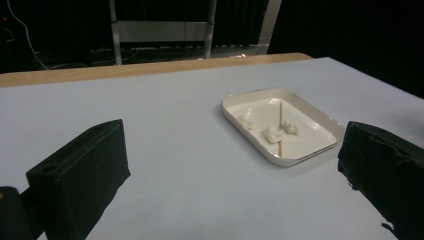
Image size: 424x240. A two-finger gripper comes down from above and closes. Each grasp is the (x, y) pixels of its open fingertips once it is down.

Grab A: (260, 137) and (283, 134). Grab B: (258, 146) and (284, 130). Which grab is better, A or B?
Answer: A

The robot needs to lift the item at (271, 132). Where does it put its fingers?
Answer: [[270, 125], [273, 153]]

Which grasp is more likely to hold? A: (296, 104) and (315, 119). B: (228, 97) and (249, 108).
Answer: B

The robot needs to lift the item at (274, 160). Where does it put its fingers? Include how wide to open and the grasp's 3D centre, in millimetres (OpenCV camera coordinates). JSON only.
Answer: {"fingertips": [[232, 142], [257, 135]], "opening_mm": 42, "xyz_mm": [45, 25, 290]}

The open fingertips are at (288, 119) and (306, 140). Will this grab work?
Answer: No

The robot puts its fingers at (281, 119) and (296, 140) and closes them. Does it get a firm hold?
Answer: Yes

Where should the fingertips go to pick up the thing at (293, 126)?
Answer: [[281, 119], [296, 139]]

